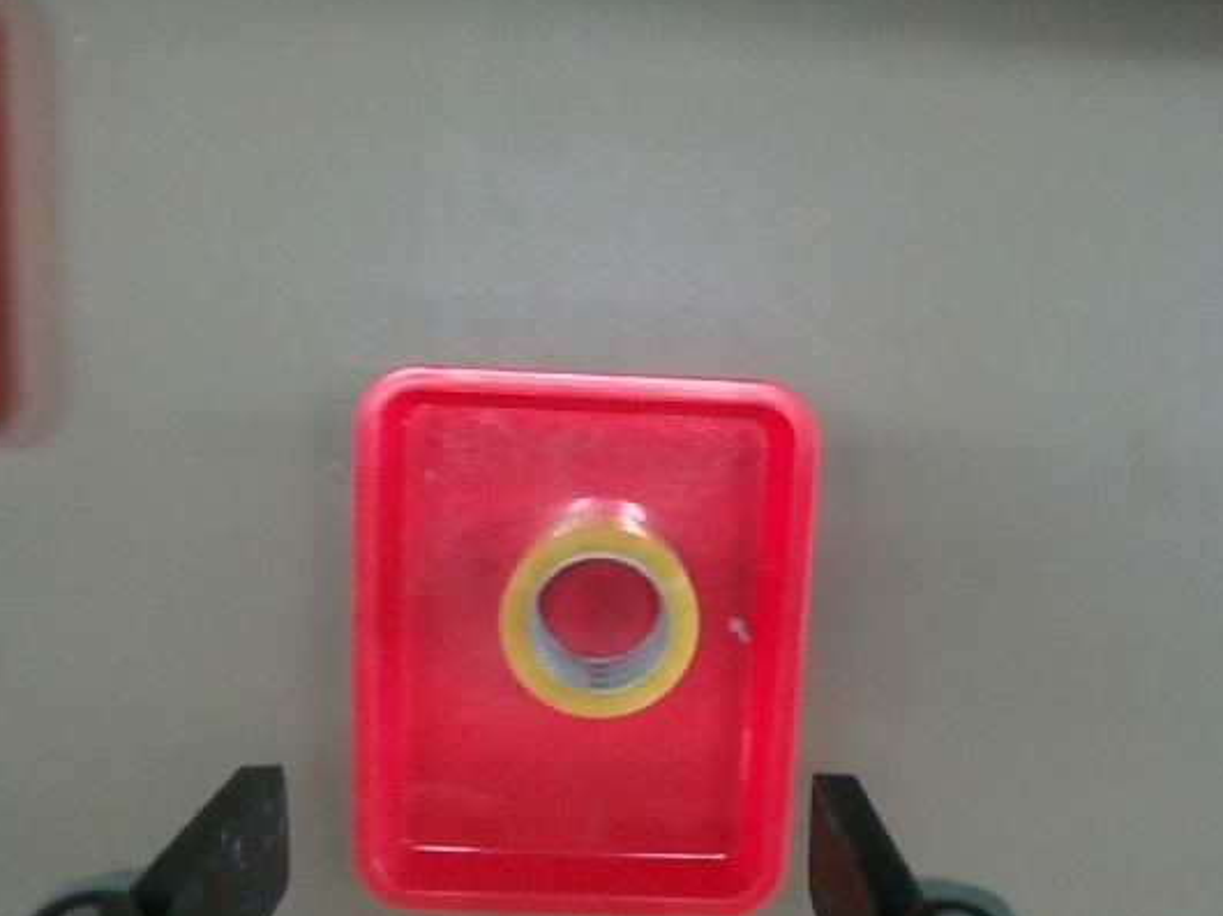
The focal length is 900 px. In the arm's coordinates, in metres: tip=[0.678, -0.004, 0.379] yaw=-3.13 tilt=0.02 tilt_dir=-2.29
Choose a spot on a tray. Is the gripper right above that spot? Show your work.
Tray: pixel (409, 813)
Spot straight below the gripper: (584, 503)
Gap right in the image ≈ -0.114 m
Gap up in the image ≈ -0.199 m
Image right, in the arm's axes = (cos(yaw), sin(yaw)) = (cos(-3.13), sin(-3.13)) = (-1.000, -0.012)
Image up, in the arm's axes = (-sin(yaw), cos(yaw)) = (0.012, -1.000)
Move = gap right × image right + gap up × image up = -0.114 × (-1.000, -0.012) + (-0.199) × (0.012, -1.000) = (0.112, 0.200) m
New position = tip + move = (0.678, -0.004) + (0.112, 0.200) = (0.790, 0.196) m
Length of the move = √(0.112² + 0.200²) = 0.229 m
Lined up (within 0.02 m)? 0.229 ≥ 0.02, so no
